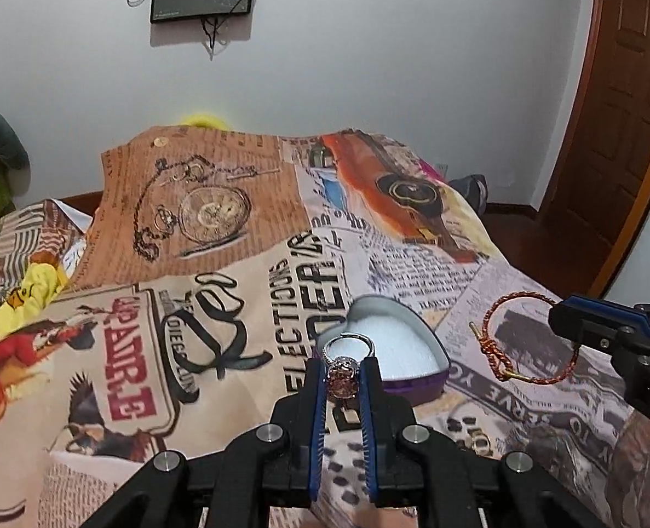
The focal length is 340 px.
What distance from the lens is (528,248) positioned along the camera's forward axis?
1.705 m

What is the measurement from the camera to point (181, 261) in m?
0.487

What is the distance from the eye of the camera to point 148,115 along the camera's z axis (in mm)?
1175

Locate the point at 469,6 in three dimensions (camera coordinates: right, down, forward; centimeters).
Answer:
(66.0, -125.5, 115.4)

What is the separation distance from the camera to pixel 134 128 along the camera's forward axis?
1.187 m

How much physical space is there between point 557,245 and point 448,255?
6.257 ft

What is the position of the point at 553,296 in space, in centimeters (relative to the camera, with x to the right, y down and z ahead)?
(28.3, 3.7, 34.8)

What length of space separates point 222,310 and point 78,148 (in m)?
1.400

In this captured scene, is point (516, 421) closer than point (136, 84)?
Yes

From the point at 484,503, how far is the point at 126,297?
0.455 metres

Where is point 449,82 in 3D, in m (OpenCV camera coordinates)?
(0.595, -0.903, 1.400)

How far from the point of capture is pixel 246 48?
3.712 feet

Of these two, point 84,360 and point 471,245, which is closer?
point 84,360

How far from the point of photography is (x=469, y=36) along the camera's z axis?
4.123ft

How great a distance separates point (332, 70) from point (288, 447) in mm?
1485

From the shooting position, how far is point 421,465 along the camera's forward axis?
6.7cm

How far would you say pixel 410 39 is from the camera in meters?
1.236

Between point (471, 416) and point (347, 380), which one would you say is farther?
point (471, 416)

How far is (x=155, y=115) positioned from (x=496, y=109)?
66.77 inches

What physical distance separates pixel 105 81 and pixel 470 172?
1.901 m

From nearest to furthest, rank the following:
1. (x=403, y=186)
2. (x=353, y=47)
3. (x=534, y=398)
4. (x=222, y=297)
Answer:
(x=534, y=398) < (x=222, y=297) < (x=403, y=186) < (x=353, y=47)

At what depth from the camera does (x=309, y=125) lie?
1.411 m

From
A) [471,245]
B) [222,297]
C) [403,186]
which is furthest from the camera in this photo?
[403,186]
